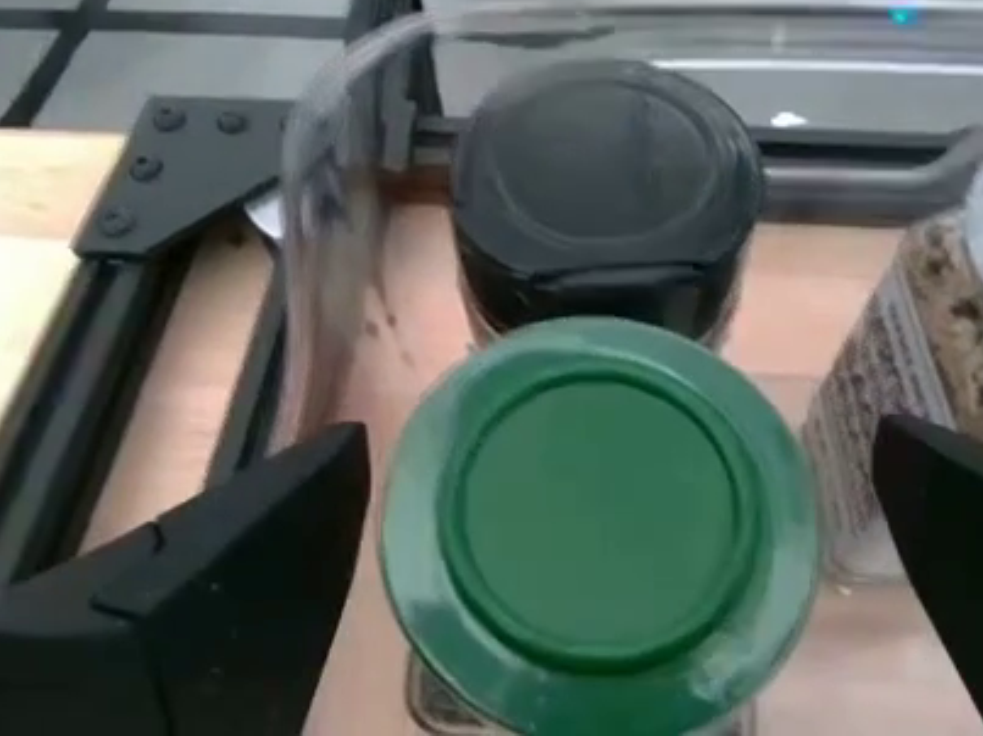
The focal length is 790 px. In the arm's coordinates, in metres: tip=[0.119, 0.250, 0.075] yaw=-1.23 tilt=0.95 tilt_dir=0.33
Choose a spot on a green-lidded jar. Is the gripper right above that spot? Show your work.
Green-lidded jar: pixel (598, 503)
Spot straight below the gripper: (616, 443)
Offset right in the image ~ -0.005 m
Offset up in the image ~ -0.016 m
Image right, in the arm's axes = (cos(yaw), sin(yaw)) = (cos(-1.23), sin(-1.23)) = (0.334, -0.942)
Image up, in the arm's axes = (-sin(yaw), cos(yaw)) = (0.942, 0.334)
Move = offset right * image right + offset up * image up = -0.005 * (0.334, -0.942) + (-0.016) * (0.942, 0.334) = (-0.017, -0.001) m
Goal = tip + move = (0.119, 0.250) + (-0.017, -0.001) = (0.102, 0.249) m
Length of the move = sqrt((-0.017)**2 + (-0.001)**2) = 0.017 m
Lined up (within 0.02 m)? 0.017 < 0.02, so yes
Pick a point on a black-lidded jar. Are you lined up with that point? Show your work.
Black-lidded jar: pixel (608, 179)
Spot straight below the gripper: (616, 443)
Offset right in the image ~ -0.002 m
Offset up in the image ~ 0.028 m
Image right, in the arm's axes = (cos(yaw), sin(yaw)) = (cos(-1.23), sin(-1.23)) = (0.334, -0.942)
Image up, in the arm's axes = (-sin(yaw), cos(yaw)) = (0.942, 0.334)
Move = offset right * image right + offset up * image up = -0.002 * (0.334, -0.942) + 0.028 * (0.942, 0.334) = (0.026, 0.011) m
Goal = tip + move = (0.119, 0.250) + (0.026, 0.011) = (0.145, 0.261) m
Length of the move = sqrt(0.026**2 + 0.011**2) = 0.028 m
Lined up (within 0.02 m)? 0.028 >= 0.02, so no
